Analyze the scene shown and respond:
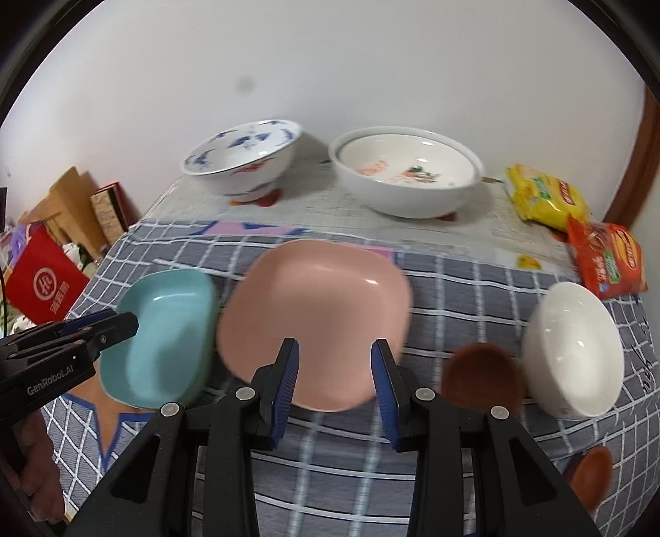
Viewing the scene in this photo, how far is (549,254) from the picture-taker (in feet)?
0.82

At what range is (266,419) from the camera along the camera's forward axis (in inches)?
2.59

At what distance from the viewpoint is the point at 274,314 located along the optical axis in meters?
0.21

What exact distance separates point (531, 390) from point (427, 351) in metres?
0.10

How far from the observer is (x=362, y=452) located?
0.457ft

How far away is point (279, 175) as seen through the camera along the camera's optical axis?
0.32 metres

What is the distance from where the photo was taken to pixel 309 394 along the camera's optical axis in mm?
167

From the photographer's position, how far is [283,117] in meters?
0.36

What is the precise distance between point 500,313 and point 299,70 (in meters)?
0.42

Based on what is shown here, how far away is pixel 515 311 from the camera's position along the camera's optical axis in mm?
203

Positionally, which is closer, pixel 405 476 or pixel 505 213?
pixel 405 476

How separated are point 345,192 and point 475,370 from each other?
27.5 cm

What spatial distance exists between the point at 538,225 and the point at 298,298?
14.07 inches

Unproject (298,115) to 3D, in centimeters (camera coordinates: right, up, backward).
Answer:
(-6.0, 27.4, -35.4)

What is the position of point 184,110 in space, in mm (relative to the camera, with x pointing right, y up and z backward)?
(-291, 329, -345)

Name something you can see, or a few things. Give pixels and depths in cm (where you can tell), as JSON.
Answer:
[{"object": "footed bowl", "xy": [243, 159]}, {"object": "tabletop", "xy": [495, 248], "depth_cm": 25.0}, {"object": "wide bowl", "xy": [406, 172], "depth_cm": 34.3}]

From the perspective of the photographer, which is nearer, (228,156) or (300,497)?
(300,497)

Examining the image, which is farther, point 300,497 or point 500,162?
point 500,162
